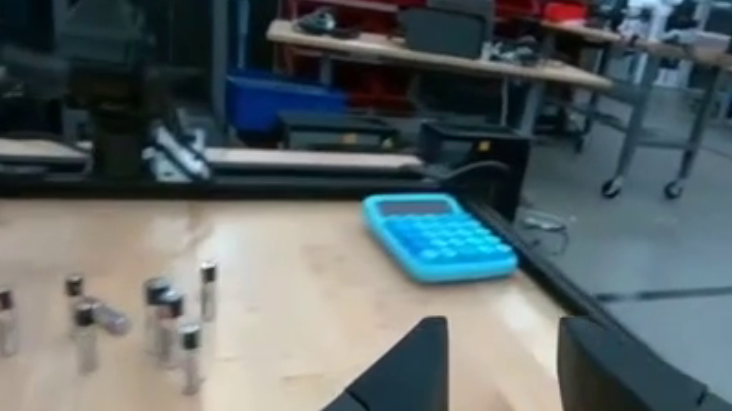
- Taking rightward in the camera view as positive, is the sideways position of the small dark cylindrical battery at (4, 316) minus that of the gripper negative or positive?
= negative
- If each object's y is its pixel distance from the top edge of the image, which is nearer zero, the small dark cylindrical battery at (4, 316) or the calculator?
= the calculator
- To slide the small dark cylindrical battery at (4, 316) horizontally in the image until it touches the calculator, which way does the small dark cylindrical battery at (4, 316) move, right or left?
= right
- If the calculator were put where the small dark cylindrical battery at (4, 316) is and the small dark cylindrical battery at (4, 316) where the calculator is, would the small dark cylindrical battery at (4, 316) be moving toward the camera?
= no
